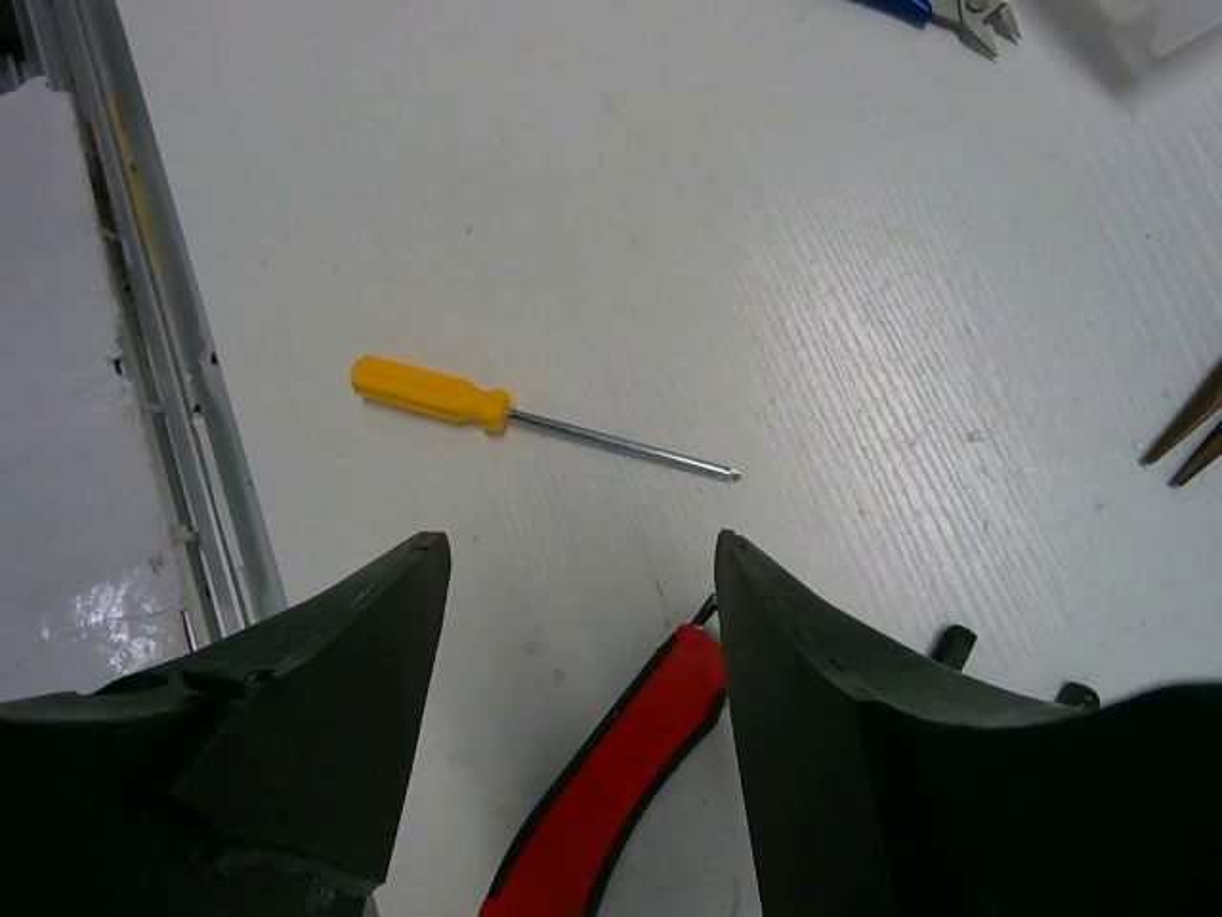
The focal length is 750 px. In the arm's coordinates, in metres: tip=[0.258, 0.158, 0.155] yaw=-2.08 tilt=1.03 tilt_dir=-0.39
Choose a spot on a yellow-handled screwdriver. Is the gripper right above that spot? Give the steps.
Yellow-handled screwdriver: at (392, 383)
Where the gripper would land: (670, 560)
Gap right in the picture: about -0.112 m
Gap up in the picture: about 0.071 m
Picture right, in the arm's axes = (cos(yaw), sin(yaw)) = (cos(-2.08), sin(-2.08)) = (-0.487, -0.873)
Picture up, in the arm's axes = (-sin(yaw), cos(yaw)) = (0.873, -0.487)
Move = gap right * picture right + gap up * picture up = -0.112 * (-0.487, -0.873) + 0.071 * (0.873, -0.487) = (0.117, 0.063) m
Target = tip + move = (0.258, 0.158) + (0.117, 0.063) = (0.375, 0.221) m
Length of the move = sqrt(0.117^2 + 0.063^2) = 0.133 m
Lined up (within 0.02 m)? 0.133 >= 0.02, so no
